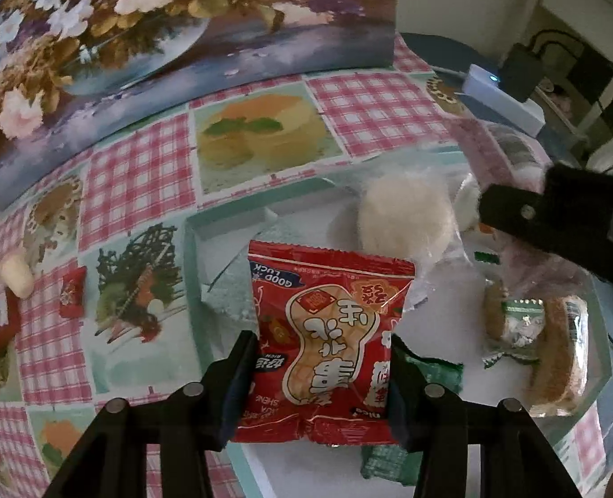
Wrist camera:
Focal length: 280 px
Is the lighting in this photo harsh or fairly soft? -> Fairly soft
Along the viewing direction, how far away is the mint-green tray at [193, 259] (inches)? -> 6 inches
Please compare the spot at [326, 343] and the checked tablecloth at [136, 178] and say which is nearer to the camera. -> the spot at [326, 343]
Would the surface at [299, 472] be more than 9.2 inches from the camera in this shot? -> no
Let me know the depth of the dark green packet at [433, 373]. I need it in inches. -> 5 inches
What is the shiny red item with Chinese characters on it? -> A snack packet
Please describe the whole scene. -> A black gripper is at a shiny red snack packet over a pale tray with a mint-green rim. Other wrapped items lie in the tray, some in green or clear packaging. The tray sits on a tablecloth with red-and-white checks and food pictures, and there is a floral pattern at the top left.
